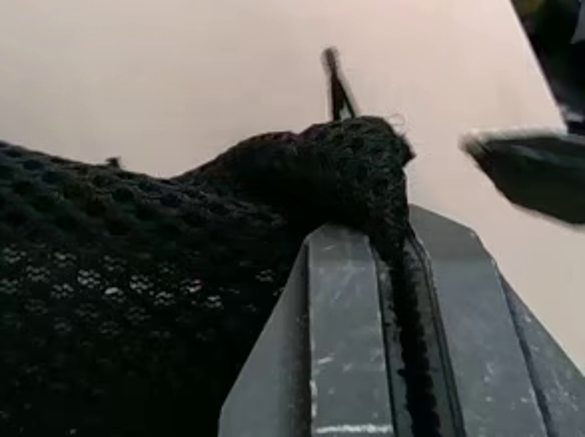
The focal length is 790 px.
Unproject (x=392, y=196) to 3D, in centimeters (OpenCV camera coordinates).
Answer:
(1.1, -0.3, 9.0)

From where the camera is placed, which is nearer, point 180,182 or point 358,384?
point 358,384

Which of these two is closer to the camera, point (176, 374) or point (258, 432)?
point (258, 432)

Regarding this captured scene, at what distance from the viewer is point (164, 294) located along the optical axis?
10.1 cm

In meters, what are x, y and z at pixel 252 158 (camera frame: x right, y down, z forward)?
(-0.005, -0.008, 0.106)

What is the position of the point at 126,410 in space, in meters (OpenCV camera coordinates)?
(-0.021, 0.024, 0.099)

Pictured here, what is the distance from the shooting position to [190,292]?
10.0 centimetres

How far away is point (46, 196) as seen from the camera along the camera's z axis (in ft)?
0.35

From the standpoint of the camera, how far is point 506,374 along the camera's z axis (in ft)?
0.22

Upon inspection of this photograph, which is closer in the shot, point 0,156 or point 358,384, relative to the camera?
point 358,384

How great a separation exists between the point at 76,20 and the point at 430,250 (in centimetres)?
19.8

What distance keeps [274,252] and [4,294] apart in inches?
1.42

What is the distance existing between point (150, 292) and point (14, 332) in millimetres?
19

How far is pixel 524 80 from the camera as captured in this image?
597mm

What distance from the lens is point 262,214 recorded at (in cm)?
10.4

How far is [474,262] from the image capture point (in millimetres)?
80

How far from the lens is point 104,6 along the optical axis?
0.26 metres

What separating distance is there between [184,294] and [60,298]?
0.02 metres

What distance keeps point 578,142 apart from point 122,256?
0.464ft

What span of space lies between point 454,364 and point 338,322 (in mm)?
11

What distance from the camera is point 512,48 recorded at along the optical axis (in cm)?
59.8
